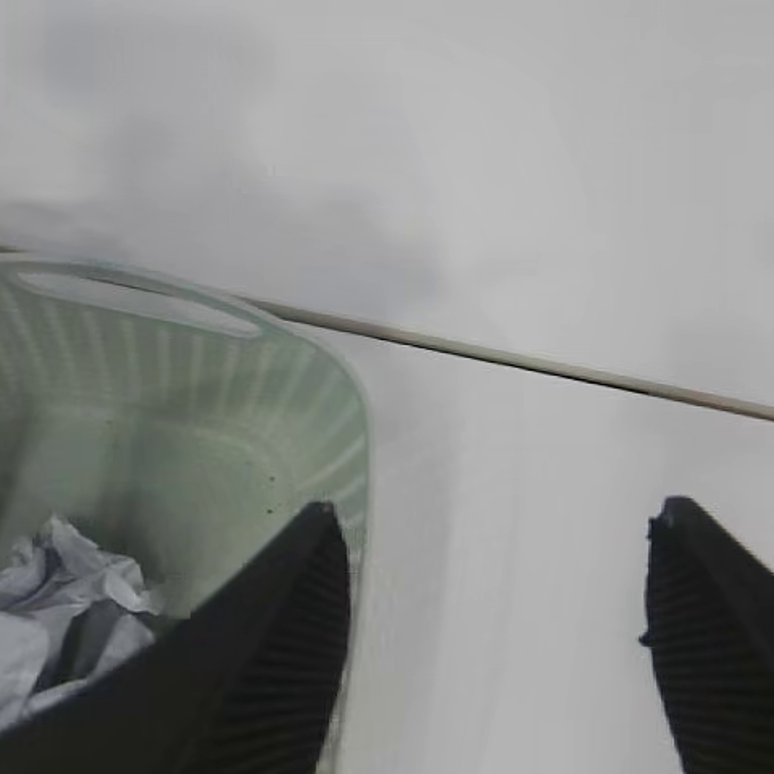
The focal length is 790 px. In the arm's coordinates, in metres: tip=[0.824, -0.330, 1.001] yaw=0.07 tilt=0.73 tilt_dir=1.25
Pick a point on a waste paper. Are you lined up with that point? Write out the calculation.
Waste paper: at (49, 605)
Where the gripper would land if it went straight down: (316, 540)
Gap right in the image ≈ -0.084 m
Gap up in the image ≈ -0.019 m
Image right, in the arm's axes = (cos(yaw), sin(yaw)) = (cos(0.07), sin(0.07)) = (0.998, 0.070)
Image up, in the arm's axes = (-sin(yaw), cos(yaw)) = (-0.070, 0.998)
Move = gap right · image right + gap up · image up = -0.084 · (0.998, 0.070) + (-0.019) · (-0.070, 0.998) = (-0.083, -0.025) m
Target = tip + move = (0.824, -0.330) + (-0.083, -0.025) = (0.741, -0.355) m
Length of the move = √((-0.083)² + (-0.025)²) = 0.087 m
Lined up (within 0.02 m)? 0.087 ≥ 0.02, so no
